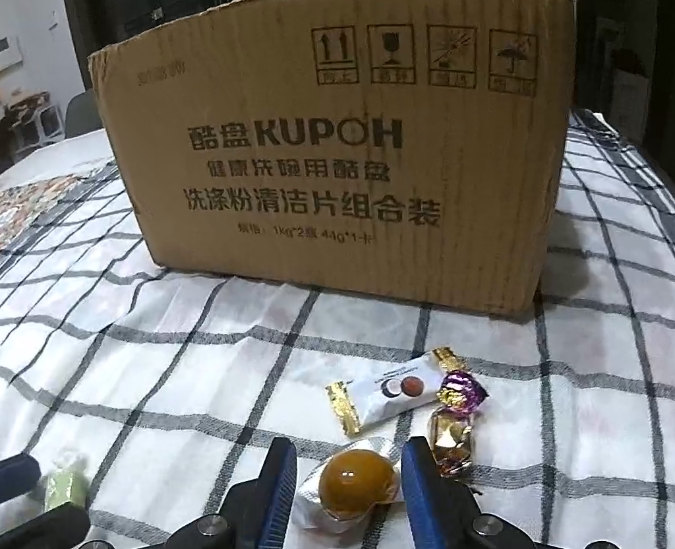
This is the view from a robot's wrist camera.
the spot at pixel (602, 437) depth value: 130 millimetres
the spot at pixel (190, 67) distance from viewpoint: 158 millimetres
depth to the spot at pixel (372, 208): 175 millimetres
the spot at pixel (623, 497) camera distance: 108 millimetres
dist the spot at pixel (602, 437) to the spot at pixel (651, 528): 45 millimetres
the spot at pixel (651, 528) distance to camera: 94 millimetres
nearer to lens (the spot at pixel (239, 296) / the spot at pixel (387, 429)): the spot at pixel (387, 429)
